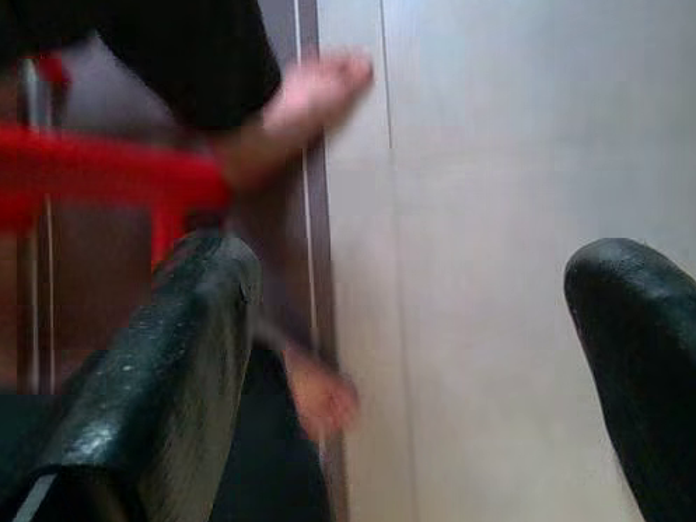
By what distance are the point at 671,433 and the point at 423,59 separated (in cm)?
66.6

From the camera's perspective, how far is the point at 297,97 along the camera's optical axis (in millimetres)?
676

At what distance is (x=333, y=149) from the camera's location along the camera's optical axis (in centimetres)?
71.6

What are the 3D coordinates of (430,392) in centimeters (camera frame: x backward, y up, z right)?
(-66.9, -15.3, 9.7)

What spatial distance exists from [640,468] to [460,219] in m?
0.59

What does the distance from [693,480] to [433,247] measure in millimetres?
609

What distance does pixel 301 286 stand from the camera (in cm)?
72.1

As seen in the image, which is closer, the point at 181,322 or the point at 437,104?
the point at 181,322

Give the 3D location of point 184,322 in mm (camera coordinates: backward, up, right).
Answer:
(-71, -7, -20)

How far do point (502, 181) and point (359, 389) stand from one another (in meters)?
0.30

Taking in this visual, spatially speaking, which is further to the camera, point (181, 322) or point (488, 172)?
point (488, 172)

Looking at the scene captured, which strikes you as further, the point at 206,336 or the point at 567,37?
the point at 567,37

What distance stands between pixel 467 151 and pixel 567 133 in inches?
4.49

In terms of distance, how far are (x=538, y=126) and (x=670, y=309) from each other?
609mm

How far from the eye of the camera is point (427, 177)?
67.4cm

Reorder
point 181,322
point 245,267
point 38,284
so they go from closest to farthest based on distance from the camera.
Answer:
1. point 181,322
2. point 245,267
3. point 38,284

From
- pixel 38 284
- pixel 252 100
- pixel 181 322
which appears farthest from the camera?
pixel 38 284

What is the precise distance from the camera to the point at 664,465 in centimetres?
7.2

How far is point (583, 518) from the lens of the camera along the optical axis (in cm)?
61.0

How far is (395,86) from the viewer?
69.0cm

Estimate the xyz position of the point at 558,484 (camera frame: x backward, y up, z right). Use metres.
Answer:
(-0.619, -0.244, 0.229)

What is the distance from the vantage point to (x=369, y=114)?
2.303ft

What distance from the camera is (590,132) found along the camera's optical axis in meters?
0.61
